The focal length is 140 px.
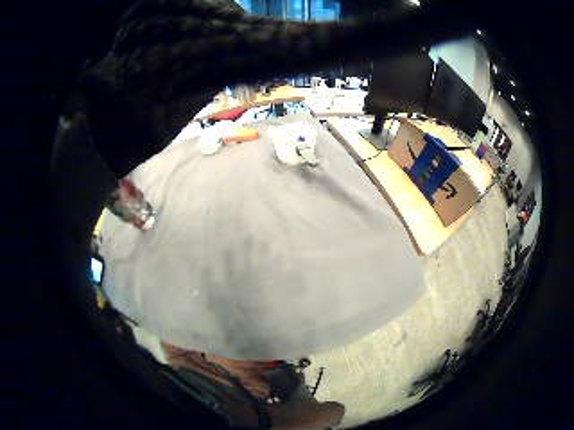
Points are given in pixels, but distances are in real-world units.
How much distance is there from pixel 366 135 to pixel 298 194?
0.57 meters

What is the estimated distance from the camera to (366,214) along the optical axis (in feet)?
1.00

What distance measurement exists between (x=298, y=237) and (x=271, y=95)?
813mm

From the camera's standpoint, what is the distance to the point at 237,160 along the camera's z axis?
432 millimetres

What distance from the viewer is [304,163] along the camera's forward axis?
40.9 cm

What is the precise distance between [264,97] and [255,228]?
75.9 cm

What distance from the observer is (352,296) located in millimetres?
201

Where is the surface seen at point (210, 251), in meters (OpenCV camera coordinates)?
(-0.162, 0.115, 0.248)

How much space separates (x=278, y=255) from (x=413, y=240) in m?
0.40

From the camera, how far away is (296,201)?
32.8cm

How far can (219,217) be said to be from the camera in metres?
0.30

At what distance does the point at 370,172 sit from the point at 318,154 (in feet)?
0.74

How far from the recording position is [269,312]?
186 mm

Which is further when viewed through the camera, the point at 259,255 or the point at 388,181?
the point at 388,181

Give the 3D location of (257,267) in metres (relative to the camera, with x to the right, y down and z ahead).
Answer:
(-0.060, 0.133, 0.234)

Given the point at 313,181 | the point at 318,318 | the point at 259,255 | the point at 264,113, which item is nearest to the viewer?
the point at 318,318

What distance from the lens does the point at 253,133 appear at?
516mm

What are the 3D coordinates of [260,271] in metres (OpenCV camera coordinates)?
(-0.053, 0.138, 0.231)

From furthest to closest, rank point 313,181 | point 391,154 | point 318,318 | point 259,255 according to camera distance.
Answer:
1. point 391,154
2. point 313,181
3. point 259,255
4. point 318,318

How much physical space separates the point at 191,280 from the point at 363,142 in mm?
803

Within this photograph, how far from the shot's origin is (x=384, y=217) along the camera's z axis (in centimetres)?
29.5

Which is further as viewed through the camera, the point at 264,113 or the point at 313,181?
the point at 264,113
